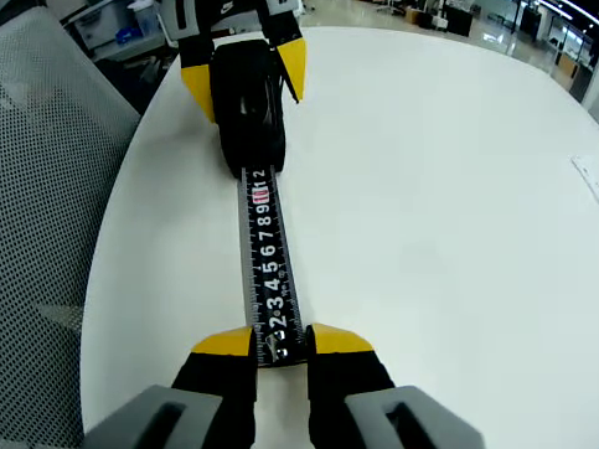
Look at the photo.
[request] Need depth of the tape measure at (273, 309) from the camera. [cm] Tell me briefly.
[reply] Roughly 12.3cm from the viewpoint.
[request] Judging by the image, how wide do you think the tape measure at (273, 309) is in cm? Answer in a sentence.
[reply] That'd be about 2.4cm.
